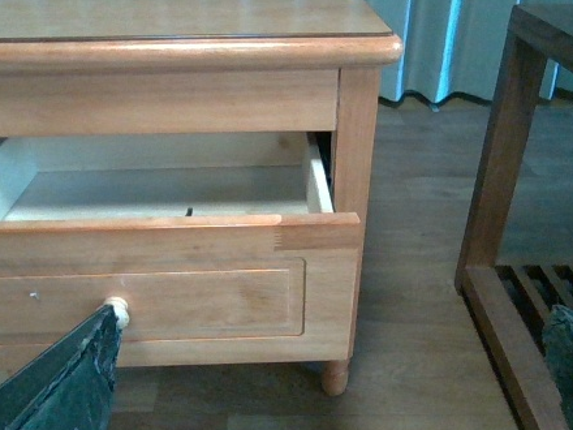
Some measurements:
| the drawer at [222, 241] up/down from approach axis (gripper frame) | 6 in down |
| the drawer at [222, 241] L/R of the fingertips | Left |
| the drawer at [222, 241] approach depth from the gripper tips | 9 in |
